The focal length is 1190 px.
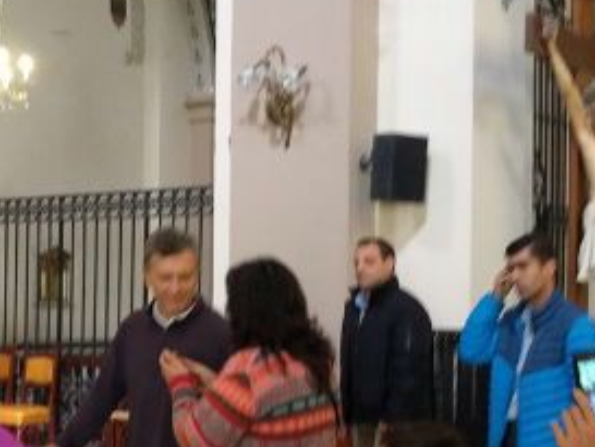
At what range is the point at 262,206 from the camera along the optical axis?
6.90m

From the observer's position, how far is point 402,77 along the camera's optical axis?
7153mm

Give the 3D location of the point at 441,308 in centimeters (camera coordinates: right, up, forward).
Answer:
(83, -50, 706)

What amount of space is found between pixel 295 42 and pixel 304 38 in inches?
2.1

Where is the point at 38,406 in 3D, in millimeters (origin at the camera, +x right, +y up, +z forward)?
(-2142, -1509, 9592)

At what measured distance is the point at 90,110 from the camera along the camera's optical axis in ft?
48.3

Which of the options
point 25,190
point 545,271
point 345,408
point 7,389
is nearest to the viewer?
point 545,271

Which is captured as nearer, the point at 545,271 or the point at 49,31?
the point at 545,271

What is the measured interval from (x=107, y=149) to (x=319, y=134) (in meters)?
8.45

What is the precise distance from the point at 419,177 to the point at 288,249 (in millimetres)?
850

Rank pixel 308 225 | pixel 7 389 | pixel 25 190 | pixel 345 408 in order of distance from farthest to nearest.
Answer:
pixel 25 190
pixel 7 389
pixel 308 225
pixel 345 408

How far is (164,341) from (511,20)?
4.68 metres

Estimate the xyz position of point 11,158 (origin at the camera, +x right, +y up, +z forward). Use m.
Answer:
(-3.28, 0.76, 13.52)

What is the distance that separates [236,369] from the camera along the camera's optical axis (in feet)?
8.91

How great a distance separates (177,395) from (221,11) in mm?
4662

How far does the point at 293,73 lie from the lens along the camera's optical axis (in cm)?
686

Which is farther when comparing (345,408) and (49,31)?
(49,31)

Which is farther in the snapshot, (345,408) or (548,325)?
(345,408)

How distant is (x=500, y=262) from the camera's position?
728 cm

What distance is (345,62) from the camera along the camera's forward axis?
6775 mm

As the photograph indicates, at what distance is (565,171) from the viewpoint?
31.0ft

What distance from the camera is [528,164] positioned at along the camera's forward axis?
7638 millimetres

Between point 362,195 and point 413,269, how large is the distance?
2.09 ft
